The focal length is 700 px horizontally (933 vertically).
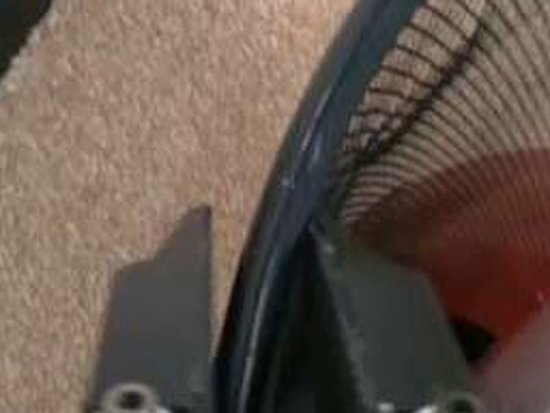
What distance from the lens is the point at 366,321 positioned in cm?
10.6

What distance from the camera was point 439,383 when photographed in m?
0.096

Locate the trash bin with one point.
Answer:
[490,61]

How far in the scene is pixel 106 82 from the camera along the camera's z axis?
417 mm

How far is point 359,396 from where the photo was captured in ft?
0.306

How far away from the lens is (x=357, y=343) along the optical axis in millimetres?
102

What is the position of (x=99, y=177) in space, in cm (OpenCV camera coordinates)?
(-10.3, -1.3, 40.4)

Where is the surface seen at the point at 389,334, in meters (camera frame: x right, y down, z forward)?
(0.017, 0.014, 0.104)

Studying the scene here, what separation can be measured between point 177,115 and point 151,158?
2.5 centimetres

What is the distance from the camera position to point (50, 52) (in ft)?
1.371

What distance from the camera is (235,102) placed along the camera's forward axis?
42.1cm

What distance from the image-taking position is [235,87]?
1.387ft

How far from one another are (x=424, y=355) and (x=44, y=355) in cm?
32.0
